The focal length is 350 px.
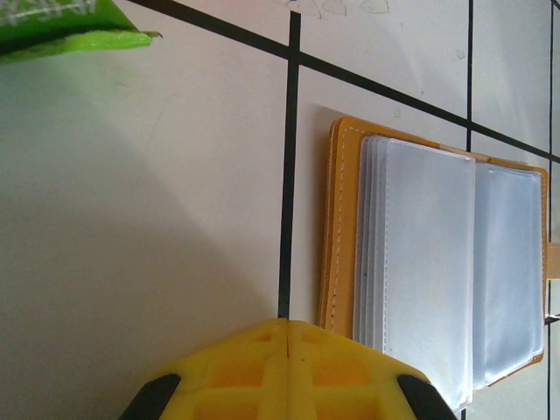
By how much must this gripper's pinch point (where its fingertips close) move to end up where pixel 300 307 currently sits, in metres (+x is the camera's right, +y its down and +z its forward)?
(0.005, -0.007, 0.006)

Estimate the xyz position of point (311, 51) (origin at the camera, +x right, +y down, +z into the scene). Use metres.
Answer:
(0.010, -0.048, 0.103)

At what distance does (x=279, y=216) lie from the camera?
0.096 m

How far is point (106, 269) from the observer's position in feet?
0.234

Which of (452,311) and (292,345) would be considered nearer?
(292,345)

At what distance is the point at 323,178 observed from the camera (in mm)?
105

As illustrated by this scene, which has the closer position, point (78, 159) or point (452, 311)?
point (78, 159)

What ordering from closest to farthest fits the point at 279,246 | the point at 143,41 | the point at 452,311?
the point at 143,41 → the point at 279,246 → the point at 452,311

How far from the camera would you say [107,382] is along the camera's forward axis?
71 millimetres

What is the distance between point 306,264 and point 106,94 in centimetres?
6.6

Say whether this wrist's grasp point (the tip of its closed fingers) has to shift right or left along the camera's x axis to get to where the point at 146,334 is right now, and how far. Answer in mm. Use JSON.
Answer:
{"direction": "left", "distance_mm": 30}

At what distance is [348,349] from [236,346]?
0.024m

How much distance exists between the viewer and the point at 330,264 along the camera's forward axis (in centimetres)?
9.8

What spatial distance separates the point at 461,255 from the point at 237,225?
0.292 feet

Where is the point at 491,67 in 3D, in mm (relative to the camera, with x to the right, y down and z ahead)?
(105, -71, 169)

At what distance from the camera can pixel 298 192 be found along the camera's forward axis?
100mm

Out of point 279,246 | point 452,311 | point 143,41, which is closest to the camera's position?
point 143,41

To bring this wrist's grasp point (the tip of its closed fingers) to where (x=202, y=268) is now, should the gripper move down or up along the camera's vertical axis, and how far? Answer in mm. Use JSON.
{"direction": "up", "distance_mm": 21}

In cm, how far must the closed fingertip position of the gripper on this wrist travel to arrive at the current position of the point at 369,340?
2.6

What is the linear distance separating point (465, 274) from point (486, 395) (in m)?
0.079

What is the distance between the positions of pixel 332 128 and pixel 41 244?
0.079 m

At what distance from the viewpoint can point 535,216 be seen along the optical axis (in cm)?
17.3

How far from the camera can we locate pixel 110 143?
0.236 feet

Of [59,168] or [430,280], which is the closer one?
[59,168]

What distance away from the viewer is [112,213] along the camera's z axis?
7.2 cm

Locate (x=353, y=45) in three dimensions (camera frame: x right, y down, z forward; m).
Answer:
(0.025, -0.055, 0.113)
